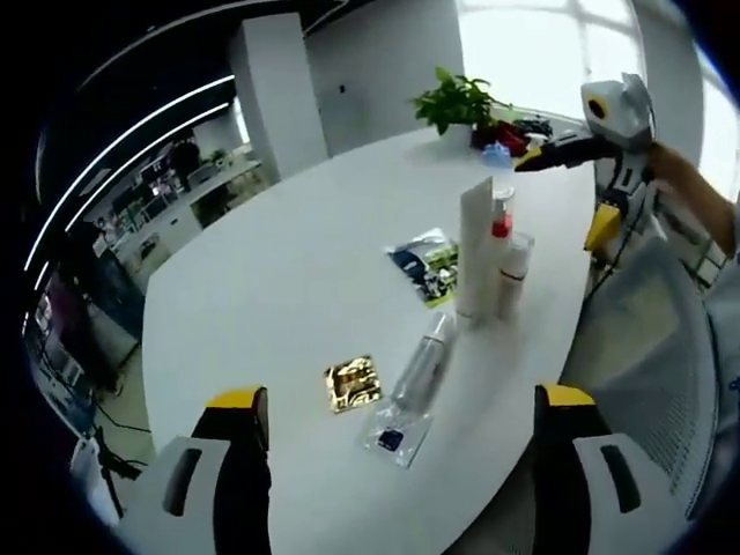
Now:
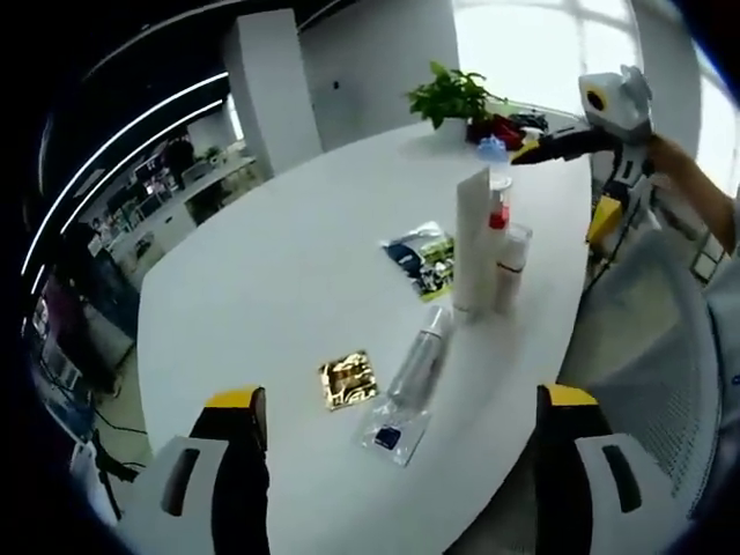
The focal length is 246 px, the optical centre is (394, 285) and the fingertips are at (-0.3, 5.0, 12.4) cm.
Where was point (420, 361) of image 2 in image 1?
[423, 366]
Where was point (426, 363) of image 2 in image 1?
[428, 368]
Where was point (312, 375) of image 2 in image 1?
[318, 378]
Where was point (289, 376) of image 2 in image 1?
[295, 379]
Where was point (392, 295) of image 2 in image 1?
[396, 301]
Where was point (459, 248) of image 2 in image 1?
[463, 256]
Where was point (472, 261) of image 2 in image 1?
[475, 270]
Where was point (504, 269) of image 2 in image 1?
[506, 277]
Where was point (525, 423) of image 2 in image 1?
[525, 430]
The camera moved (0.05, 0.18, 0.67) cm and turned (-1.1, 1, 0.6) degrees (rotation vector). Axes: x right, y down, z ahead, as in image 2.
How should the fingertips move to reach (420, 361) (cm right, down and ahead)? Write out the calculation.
In image 1: (423, 366)
Lens distortion: small
With the camera's turn undone = (423, 366) rotated by (1.1, -1, -0.6) degrees = (419, 360)
Disparity in x = 419 - 420 = -1 px, too small to triangulate
Depth by eye ≈ 24.3 cm
Right of the camera ≈ 2.6 cm
Down from the camera ≈ 7.8 cm
From the fingertips = (right, down, depth) - fingertips = (2.6, 7.8, 24.3) - (-0.3, 5.0, 12.4) = (2.9, 2.8, 11.9) cm
Between the fingers? no
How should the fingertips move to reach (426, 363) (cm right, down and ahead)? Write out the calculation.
In image 1: (428, 368)
Lens distortion: small
With the camera's turn undone = (428, 368) rotated by (1.1, -1, -0.6) degrees = (424, 362)
Disparity in x = 424 - 426 = -2 px, too small to triangulate
Depth by eye ≈ 24.3 cm
Right of the camera ≈ 3.2 cm
Down from the camera ≈ 8.1 cm
From the fingertips = (right, down, depth) - fingertips = (3.2, 8.1, 24.3) - (-0.3, 5.0, 12.4) = (3.5, 3.1, 11.9) cm
Between the fingers? no
